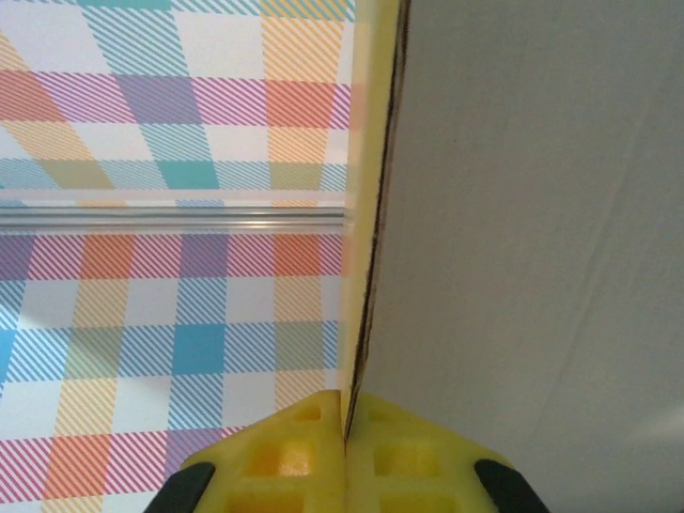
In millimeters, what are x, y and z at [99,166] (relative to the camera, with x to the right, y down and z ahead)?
(-372, -144, 653)

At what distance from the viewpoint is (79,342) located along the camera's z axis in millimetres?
713

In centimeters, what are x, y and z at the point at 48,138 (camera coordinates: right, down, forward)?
(-40.7, -16.9, 58.6)

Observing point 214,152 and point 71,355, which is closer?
point 214,152

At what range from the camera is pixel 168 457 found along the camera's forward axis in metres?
0.665

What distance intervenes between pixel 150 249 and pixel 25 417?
331mm

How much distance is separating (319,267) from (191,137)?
33.2 cm

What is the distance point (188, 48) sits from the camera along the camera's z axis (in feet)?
1.512

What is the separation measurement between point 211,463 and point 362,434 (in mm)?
25

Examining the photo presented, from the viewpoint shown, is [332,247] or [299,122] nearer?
[299,122]

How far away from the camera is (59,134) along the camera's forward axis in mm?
578

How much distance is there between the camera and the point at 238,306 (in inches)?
30.19

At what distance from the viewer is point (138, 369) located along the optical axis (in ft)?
2.326

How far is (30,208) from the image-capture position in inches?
29.96

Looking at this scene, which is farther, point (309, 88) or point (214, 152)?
point (214, 152)

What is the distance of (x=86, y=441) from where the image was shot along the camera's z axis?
0.661 meters

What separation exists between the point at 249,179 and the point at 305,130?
6.22 inches
